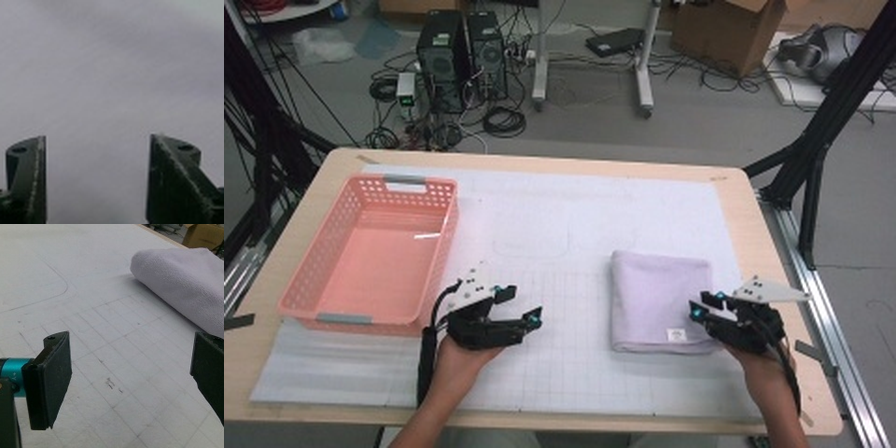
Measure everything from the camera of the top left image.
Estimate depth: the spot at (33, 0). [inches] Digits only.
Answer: 9.8
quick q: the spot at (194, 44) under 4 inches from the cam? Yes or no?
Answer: no
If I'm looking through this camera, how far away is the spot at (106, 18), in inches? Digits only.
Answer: 9.5
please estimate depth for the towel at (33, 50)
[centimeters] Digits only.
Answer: 21.8
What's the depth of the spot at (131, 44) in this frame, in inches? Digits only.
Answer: 8.9
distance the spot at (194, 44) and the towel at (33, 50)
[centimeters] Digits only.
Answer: 8.4
